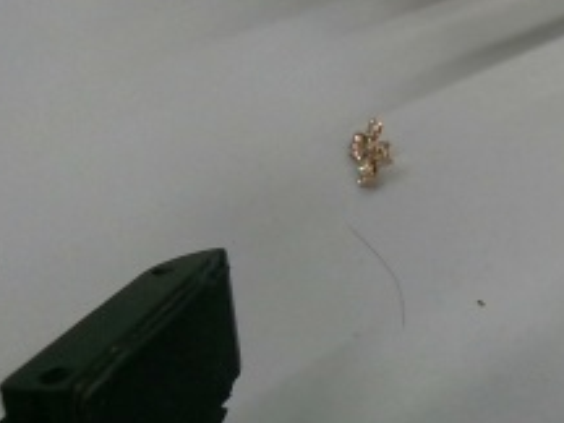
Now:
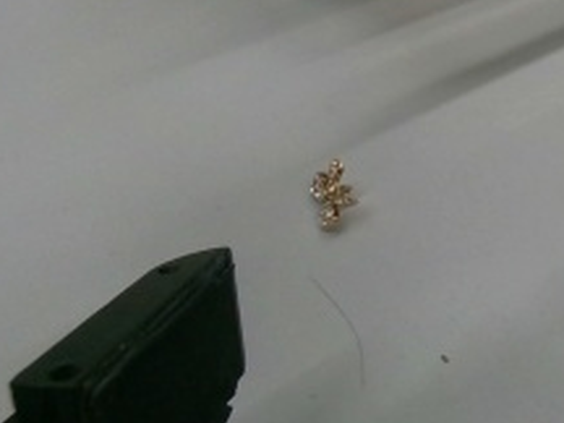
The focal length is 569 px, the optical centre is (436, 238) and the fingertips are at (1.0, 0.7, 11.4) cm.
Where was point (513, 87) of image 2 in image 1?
[538, 61]
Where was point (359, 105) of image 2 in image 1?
[392, 75]
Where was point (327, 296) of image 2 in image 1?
[367, 245]
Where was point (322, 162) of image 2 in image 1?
[360, 123]
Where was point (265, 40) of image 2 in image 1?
[298, 16]
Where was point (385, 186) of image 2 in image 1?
[418, 148]
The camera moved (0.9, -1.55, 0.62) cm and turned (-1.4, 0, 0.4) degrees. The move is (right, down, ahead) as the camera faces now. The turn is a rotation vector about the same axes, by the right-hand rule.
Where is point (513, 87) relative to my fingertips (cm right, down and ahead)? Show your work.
Same point in image 1: (538, 61)
Lens distortion: small
Without the rotation = (538, 61) rotated by (1.4, 0, -0.4) degrees = (538, 45)
Parallax in y = 45 - 87 = -42 px
Pixels from centre = 45 - 238 = -193 px
Depth = (focal length · move down - pixels from centre · move ahead) / parallax = (569 · (-1.55) - (-193) · 0.62) / (-42) = (-881.95 - (-119.66)) / (-42) = -762.29 / (-42) = 18.1 cm
Right of the camera = (x - centre x) · depth / focal length = (513 - 436) · 18.1 / 569 = 2.4 cm
Down from the camera = (y - centre y) · depth / focal length = (87 - 238) · 18.1 / 569 = -4.8 cm
From the fingertips = (right, down, depth) - fingertips = (2.4, -4.8, 18.1) - (1.0, 0.7, 11.4) = (1.4, -5.5, 6.7) cm
Would the fingertips close on that exact spot? no
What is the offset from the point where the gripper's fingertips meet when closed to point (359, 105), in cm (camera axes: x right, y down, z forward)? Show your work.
Same point in image 1: (392, 75)
Lens distortion: small
Without the rotation = (392, 75) rotated by (1.4, 0, -0.4) degrees = (390, 60)
Parallax in y = 60 - 105 = -45 px
Pixels from centre = 60 - 238 = -178 px
Depth = (focal length · move down - pixels from centre · move ahead) / parallax = (569 · (-1.55) - (-178) · 0.62) / (-45) = (-881.95 - (-110.36)) / (-45) = -771.59 / (-45) = 17.1 cm
Right of the camera = (x - centre x) · depth / focal length = (359 - 436) · 17.1 / 569 = -2.3 cm
Down from the camera = (y - centre y) · depth / focal length = (105 - 238) · 17.1 / 569 = -4.0 cm
From the fingertips = (right, down, depth) - fingertips = (-2.3, -4.0, 17.1) - (1.0, 0.7, 11.4) = (-3.3, -4.7, 5.7) cm
Would the fingertips close on that exact spot? no
